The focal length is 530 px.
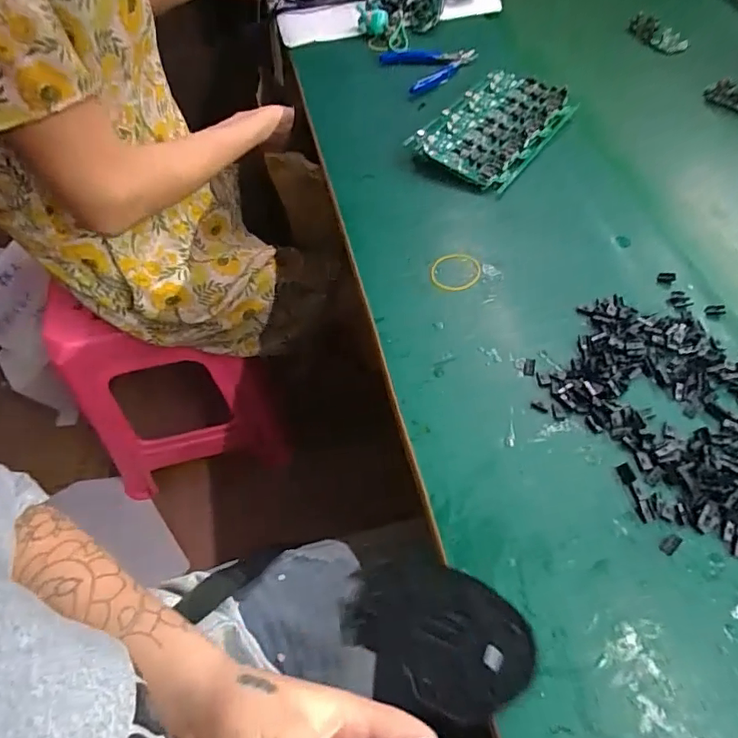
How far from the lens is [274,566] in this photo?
483 mm

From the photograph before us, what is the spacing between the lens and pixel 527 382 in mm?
427

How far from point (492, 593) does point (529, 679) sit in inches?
1.92

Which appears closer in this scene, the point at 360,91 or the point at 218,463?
the point at 360,91

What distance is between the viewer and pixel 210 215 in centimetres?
76.6

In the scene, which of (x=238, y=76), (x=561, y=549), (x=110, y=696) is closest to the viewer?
(x=110, y=696)

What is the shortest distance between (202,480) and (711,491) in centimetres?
104.0

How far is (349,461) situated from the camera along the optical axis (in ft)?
3.876

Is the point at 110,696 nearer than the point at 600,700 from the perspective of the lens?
Yes

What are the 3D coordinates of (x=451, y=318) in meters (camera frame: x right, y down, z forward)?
(0.074, -0.045, 0.473)

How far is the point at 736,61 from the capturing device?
716 millimetres

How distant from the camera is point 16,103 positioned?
470mm

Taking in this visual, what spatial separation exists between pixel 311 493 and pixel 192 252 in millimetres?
645

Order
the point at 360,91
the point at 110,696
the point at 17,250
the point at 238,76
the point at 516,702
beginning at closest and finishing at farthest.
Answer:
the point at 110,696
the point at 516,702
the point at 360,91
the point at 238,76
the point at 17,250

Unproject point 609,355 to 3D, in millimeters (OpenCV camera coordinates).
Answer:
(193, -11, 426)

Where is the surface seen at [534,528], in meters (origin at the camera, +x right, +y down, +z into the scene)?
(0.113, 0.109, 0.361)

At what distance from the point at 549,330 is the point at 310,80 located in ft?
1.869

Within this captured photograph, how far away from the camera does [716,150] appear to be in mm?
664

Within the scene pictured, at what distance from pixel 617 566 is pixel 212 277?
612mm

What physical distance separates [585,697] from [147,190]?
563 millimetres

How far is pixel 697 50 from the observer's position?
0.730m

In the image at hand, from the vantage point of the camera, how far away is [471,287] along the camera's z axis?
48.6 cm

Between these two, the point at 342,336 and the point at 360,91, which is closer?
the point at 360,91
